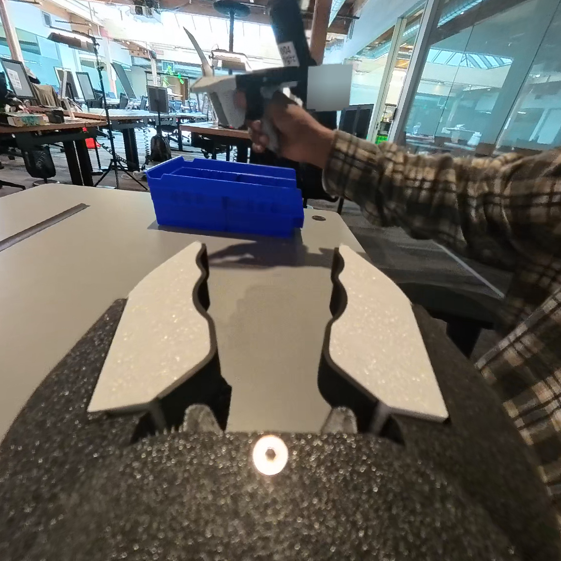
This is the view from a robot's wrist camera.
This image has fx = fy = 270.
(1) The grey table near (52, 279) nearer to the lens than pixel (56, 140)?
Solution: Yep
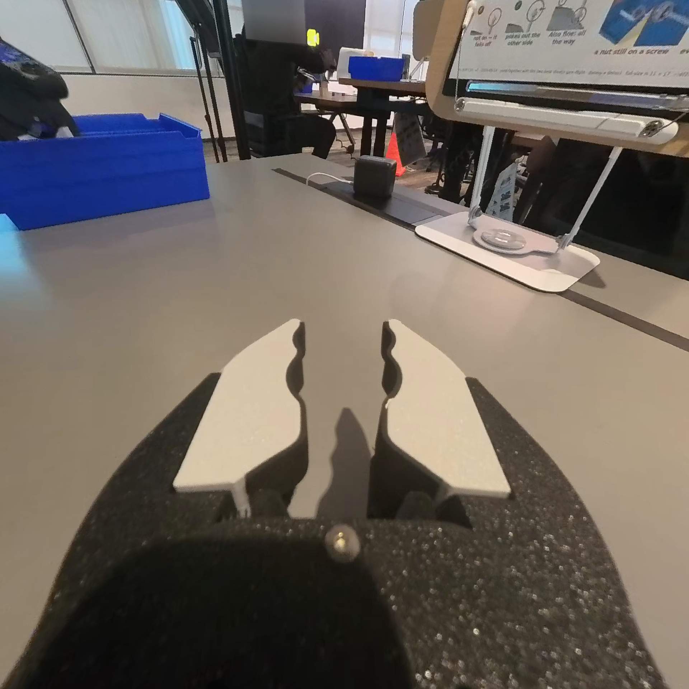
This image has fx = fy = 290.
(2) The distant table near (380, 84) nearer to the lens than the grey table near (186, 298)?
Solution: Nope
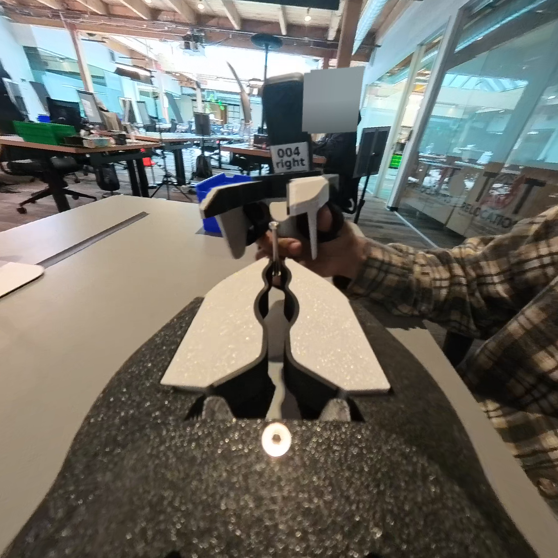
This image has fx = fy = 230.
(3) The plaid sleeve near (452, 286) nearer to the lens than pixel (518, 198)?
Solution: Yep
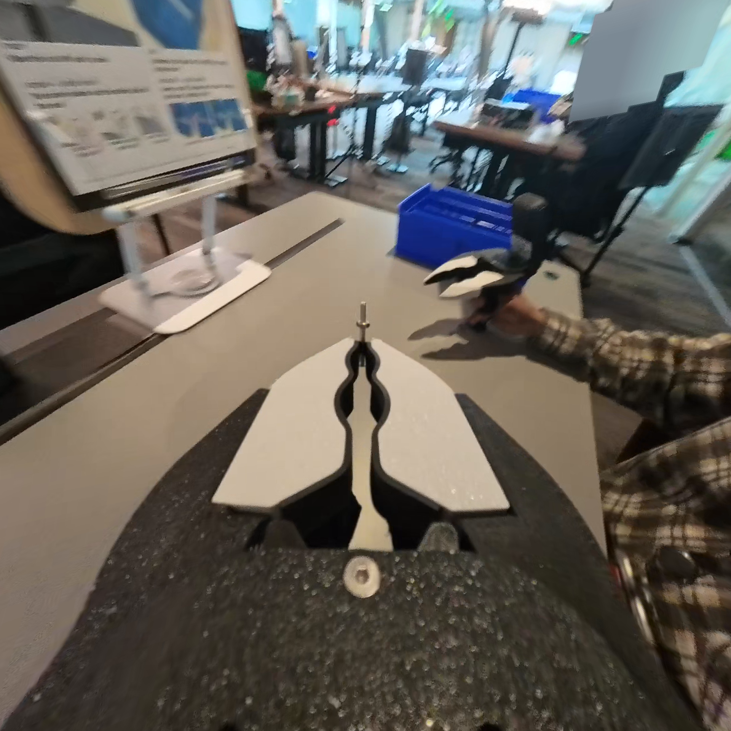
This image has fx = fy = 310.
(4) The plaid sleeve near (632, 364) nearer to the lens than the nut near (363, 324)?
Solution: Nope
